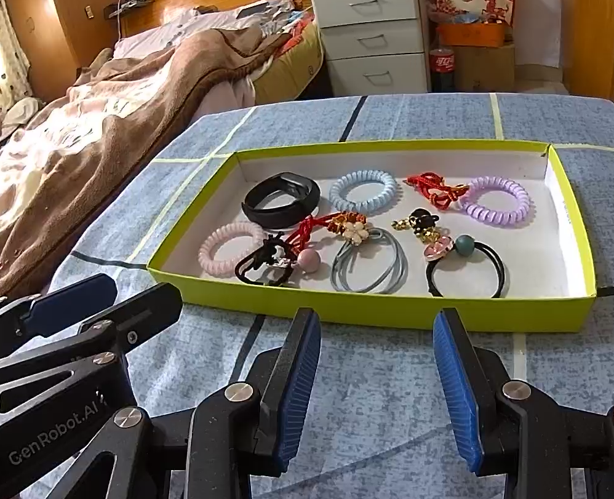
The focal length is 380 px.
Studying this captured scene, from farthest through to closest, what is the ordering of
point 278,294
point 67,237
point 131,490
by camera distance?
point 67,237 > point 278,294 > point 131,490

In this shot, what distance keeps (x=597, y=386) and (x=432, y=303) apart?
0.330ft

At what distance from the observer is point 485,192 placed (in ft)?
0.856

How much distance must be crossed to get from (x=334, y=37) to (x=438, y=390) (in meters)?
1.389

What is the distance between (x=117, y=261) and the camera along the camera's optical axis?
326 mm

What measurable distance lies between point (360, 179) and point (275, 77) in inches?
37.72

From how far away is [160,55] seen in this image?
4.474 feet

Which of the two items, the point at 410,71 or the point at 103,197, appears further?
the point at 410,71

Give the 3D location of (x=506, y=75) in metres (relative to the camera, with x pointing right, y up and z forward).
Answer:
(0.833, 0.749, 1.331)

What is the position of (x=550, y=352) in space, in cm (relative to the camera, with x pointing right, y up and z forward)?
(12.5, -5.7, 16.4)

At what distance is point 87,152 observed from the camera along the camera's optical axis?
0.761 m

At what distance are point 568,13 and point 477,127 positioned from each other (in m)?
1.379

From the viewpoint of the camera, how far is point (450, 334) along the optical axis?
0.316ft

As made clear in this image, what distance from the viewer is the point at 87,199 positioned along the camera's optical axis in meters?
0.603

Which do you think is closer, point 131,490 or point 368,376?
point 131,490

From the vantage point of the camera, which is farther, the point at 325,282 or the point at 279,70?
the point at 279,70

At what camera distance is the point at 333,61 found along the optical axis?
4.393 ft

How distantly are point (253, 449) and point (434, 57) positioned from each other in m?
1.574

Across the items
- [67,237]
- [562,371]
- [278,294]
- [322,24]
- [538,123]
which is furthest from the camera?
[322,24]

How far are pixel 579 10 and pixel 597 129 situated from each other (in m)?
1.136

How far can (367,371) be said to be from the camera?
19.3cm

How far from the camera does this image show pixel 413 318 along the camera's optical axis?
19.1 centimetres

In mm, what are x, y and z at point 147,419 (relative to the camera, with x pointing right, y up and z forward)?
(-38, -39, 76)
